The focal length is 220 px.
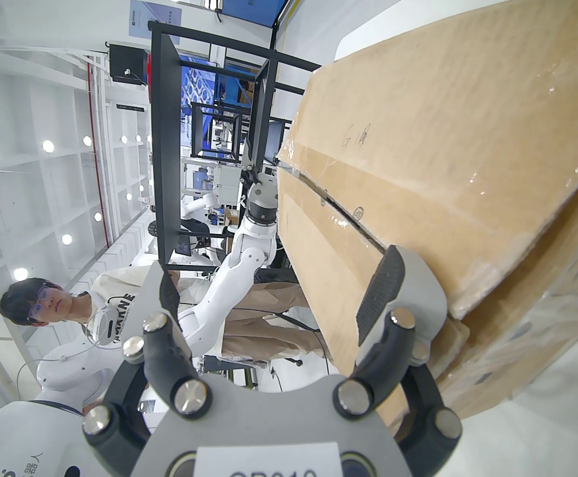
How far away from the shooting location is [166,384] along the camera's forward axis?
0.200 ft

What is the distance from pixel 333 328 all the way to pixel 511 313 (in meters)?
0.12

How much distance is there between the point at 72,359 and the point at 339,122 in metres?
0.65

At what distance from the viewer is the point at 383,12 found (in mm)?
357

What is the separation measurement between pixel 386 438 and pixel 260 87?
1.11 m

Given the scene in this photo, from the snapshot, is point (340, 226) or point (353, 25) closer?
point (340, 226)

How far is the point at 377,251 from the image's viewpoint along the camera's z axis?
0.408 feet

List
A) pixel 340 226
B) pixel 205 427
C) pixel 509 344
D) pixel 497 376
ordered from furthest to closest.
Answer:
pixel 340 226 > pixel 497 376 > pixel 509 344 > pixel 205 427

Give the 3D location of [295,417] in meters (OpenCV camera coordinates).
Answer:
(0.004, 0.045, 0.055)

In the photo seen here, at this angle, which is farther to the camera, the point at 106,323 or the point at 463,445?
the point at 106,323

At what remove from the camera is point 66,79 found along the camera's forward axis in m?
3.54

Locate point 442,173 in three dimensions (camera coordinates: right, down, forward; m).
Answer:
(0.066, -0.028, 0.086)

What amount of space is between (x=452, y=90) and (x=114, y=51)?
5214 millimetres

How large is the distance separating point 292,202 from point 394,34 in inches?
13.97

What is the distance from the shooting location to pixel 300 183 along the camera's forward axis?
0.26 meters

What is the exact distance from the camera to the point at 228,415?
5.6 cm

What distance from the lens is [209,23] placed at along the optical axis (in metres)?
3.14

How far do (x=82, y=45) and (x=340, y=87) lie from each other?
5349mm

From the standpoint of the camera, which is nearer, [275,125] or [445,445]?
[445,445]

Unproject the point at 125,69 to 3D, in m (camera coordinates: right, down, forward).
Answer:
(-2.620, -2.920, 3.416)

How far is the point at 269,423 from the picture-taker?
5.4 centimetres

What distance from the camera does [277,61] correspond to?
64.9 centimetres

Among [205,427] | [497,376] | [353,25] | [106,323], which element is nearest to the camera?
[205,427]
